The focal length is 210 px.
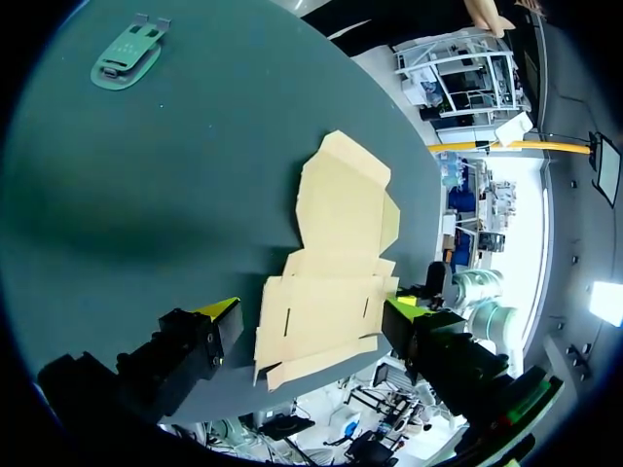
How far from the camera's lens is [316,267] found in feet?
0.945

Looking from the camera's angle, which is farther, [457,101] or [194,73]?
[457,101]

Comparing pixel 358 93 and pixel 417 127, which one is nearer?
pixel 358 93

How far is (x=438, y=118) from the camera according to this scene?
2.491m

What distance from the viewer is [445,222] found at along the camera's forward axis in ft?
11.059

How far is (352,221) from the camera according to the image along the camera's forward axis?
332mm

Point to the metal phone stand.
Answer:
[127,57]

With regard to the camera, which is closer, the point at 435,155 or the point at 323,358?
the point at 323,358

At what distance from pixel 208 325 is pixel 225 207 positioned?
153mm

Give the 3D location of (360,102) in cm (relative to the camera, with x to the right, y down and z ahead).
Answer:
(9.3, -24.6, 34.2)

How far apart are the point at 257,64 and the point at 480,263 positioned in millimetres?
4689

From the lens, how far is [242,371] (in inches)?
8.51

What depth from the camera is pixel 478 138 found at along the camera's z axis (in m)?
2.699

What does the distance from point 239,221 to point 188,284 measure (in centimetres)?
8.8

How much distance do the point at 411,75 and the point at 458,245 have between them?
3327 millimetres

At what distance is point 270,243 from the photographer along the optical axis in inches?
9.41

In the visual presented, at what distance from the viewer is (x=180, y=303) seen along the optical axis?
0.170 meters

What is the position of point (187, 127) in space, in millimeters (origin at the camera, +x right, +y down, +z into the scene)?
(-128, -102, 163)
